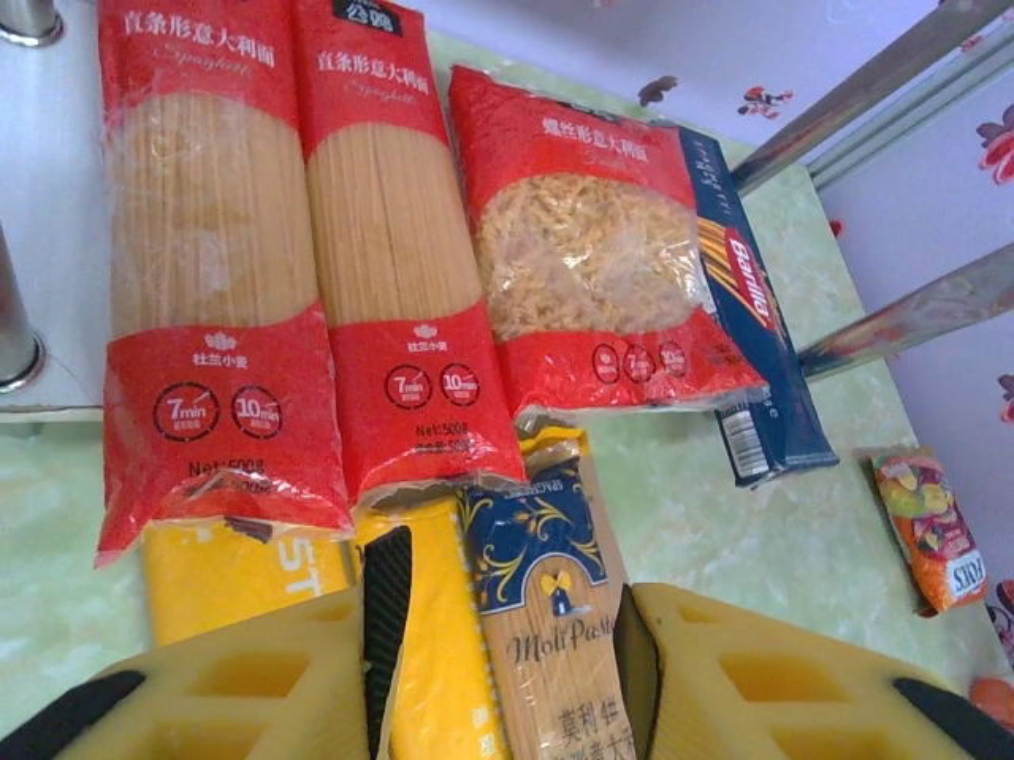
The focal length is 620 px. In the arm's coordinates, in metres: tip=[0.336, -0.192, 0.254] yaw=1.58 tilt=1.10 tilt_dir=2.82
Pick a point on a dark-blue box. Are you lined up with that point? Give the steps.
Dark-blue box: pixel (772, 436)
Going straight down, the gripper lands at: (273, 646)
Gap right in the picture ≈ 0.271 m
Gap up in the picture ≈ 0.134 m
Picture right, in the arm's axes = (cos(yaw), sin(yaw)) = (cos(1.58), sin(1.58)) = (-0.009, 1.000)
Picture up, in the arm's axes = (-sin(yaw), cos(yaw)) = (-1.000, -0.009)
Move = gap right · picture right + gap up · picture up = 0.271 · (-0.009, 1.000) + 0.134 · (-1.000, -0.009) = (-0.136, 0.270) m
Target = tip + move = (0.336, -0.192) + (-0.136, 0.270) = (0.200, 0.078) m
Length of the move = √((-0.136)² + 0.270²) = 0.302 m
Lined up (within 0.02 m)? 0.302 ≥ 0.02, so no
